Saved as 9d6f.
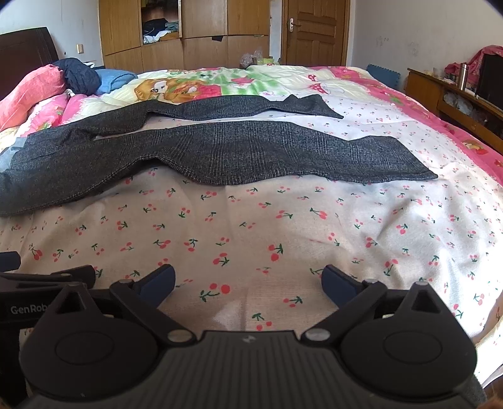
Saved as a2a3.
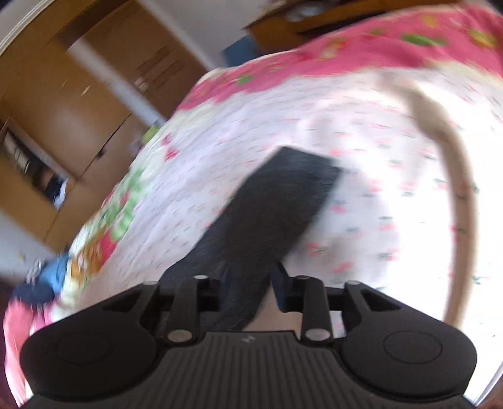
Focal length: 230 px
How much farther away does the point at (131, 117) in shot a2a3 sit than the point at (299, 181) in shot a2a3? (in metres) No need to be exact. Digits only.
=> 1.74
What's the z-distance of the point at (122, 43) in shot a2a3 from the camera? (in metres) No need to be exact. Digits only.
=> 2.00
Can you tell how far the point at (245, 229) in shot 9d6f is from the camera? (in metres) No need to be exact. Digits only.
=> 0.21
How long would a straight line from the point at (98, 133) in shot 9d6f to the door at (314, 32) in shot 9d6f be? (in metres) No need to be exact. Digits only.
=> 2.98
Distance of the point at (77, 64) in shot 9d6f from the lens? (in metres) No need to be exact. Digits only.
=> 0.65
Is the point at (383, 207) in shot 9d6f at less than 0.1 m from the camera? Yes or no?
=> No
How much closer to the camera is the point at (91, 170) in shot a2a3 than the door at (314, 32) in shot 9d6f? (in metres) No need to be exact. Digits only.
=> 0.30
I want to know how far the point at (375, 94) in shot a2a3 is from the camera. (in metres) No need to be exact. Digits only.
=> 0.26
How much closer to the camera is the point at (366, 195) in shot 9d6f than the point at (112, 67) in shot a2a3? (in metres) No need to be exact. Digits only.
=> 1.79
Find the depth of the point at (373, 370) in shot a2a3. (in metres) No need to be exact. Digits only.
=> 0.04
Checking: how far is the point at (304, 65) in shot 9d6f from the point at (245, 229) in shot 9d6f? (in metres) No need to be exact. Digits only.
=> 3.04
